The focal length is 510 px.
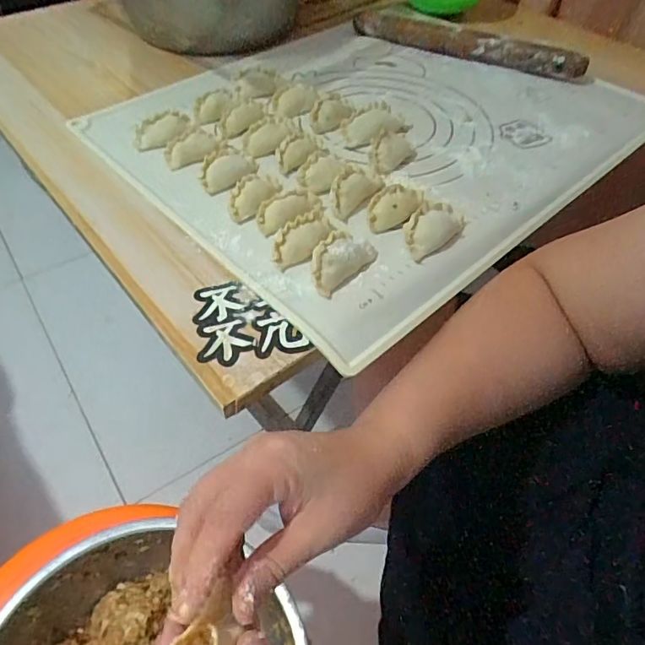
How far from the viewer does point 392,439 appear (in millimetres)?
291

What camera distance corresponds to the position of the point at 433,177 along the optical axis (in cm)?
45.2

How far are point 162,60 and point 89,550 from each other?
54.0 centimetres

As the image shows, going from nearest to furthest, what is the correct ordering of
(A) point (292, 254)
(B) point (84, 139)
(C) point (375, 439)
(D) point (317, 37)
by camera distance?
(C) point (375, 439) → (A) point (292, 254) → (B) point (84, 139) → (D) point (317, 37)

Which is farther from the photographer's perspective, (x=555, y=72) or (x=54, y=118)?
(x=555, y=72)

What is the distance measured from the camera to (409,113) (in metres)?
0.518

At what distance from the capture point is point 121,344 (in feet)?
2.629

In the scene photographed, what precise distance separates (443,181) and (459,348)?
182 mm

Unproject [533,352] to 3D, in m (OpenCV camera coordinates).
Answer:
(0.142, 0.020, 0.342)

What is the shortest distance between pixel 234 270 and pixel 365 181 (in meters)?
0.142

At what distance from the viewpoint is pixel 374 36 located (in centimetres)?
65.5

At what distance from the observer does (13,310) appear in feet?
3.511

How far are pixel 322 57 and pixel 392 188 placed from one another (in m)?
0.291

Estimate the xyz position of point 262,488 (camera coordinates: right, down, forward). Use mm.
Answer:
(-28, 77, 237)

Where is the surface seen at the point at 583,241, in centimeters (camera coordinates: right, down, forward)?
(18.7, -5.8, 36.4)

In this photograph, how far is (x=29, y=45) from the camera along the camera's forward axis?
24.15 inches

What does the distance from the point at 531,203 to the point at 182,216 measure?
294 millimetres

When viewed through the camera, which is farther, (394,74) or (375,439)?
(394,74)

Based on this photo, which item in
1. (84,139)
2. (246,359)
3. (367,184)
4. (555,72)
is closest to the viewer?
(246,359)

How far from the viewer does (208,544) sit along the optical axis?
22.3 cm

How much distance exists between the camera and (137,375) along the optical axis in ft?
2.620

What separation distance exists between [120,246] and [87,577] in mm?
266
